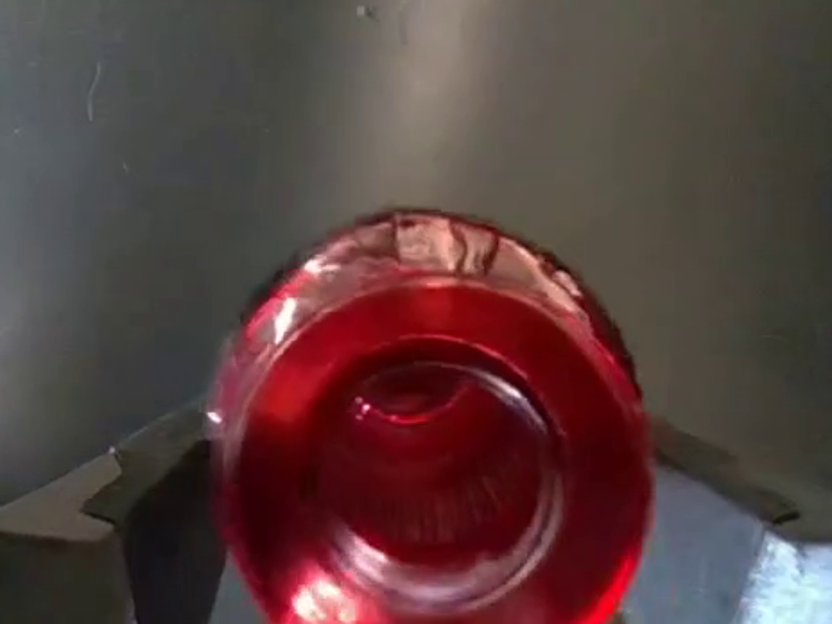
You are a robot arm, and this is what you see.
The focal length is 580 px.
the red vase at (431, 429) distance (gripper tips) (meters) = 0.025
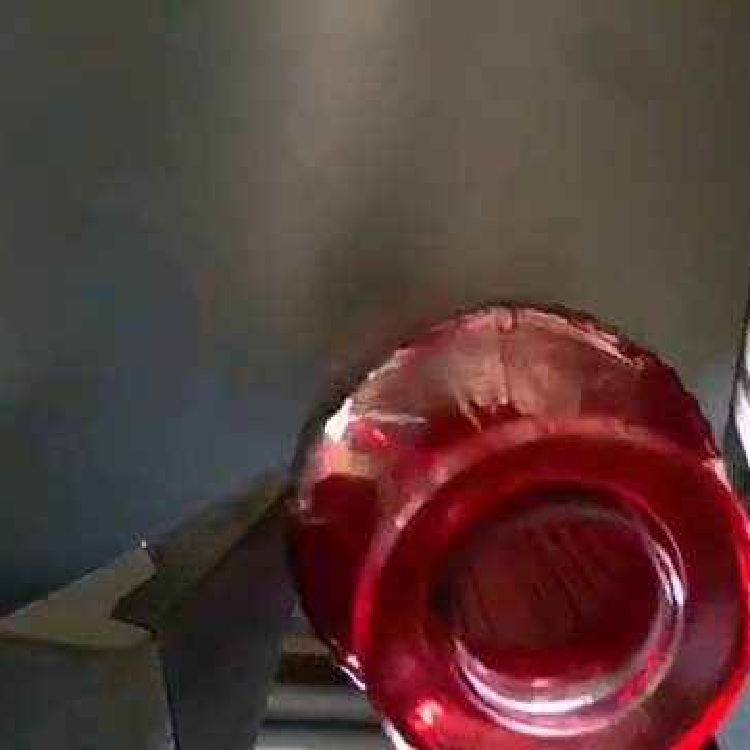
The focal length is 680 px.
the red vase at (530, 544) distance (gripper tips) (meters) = 0.035
